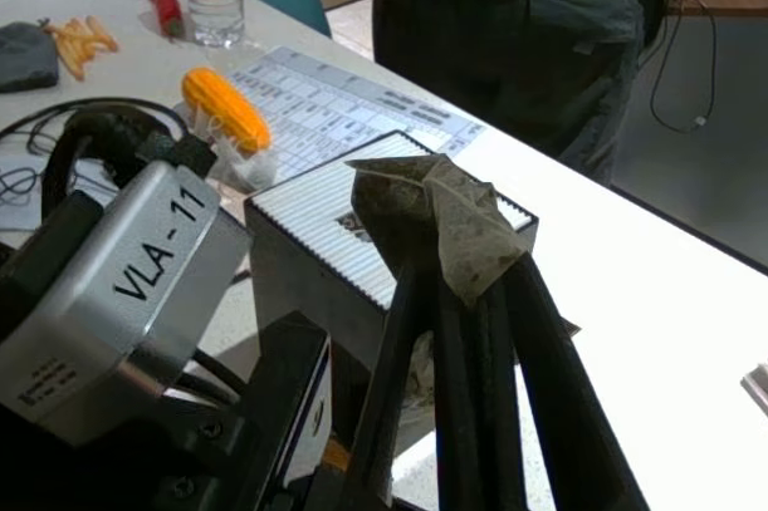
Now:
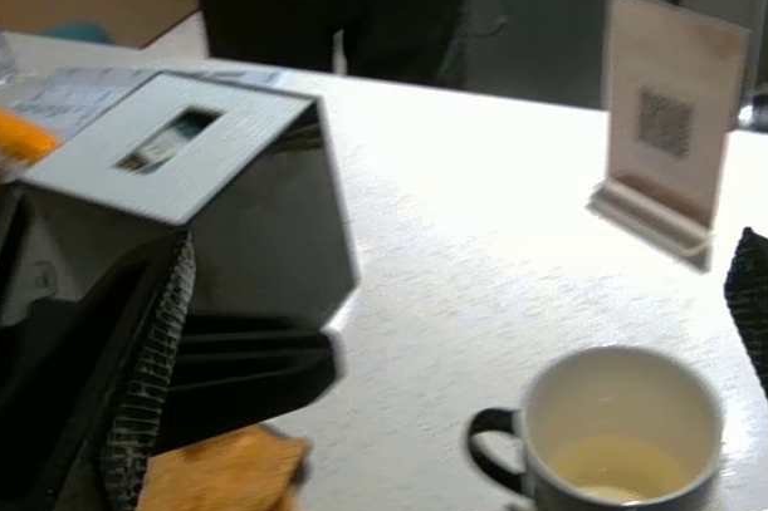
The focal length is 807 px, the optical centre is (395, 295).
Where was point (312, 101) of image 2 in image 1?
[532, 218]
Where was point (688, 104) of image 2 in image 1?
out of view
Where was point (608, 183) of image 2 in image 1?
out of view
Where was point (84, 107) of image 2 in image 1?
[295, 96]
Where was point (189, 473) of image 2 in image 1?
out of view
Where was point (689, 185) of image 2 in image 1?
out of view
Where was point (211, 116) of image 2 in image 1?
hidden
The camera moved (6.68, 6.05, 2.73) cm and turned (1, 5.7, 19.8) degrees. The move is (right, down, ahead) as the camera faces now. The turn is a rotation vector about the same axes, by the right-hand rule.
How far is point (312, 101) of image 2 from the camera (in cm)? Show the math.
Match in image 1: (532, 218)
Lens distortion: small
With the camera's turn undone = (532, 218) rotated by (-1, -5.7, -19.8) degrees = (421, 205)
Parallax in x = 421 − 312 = 109 px
Pixels from centre = 421 − 395 = 26 px
Depth = (focal length × move right − pixels from centre × move ahead) / parallax = (807 × 6.68 − 26 × 2.73) / 109 = (5390.76 − 70.98) / 109 = 5319.78 / 109 = 48.8 cm
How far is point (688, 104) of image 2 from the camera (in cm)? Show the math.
Match in image 1: out of view, so can't triangulate
Depth by eye ≈ 51.6 cm
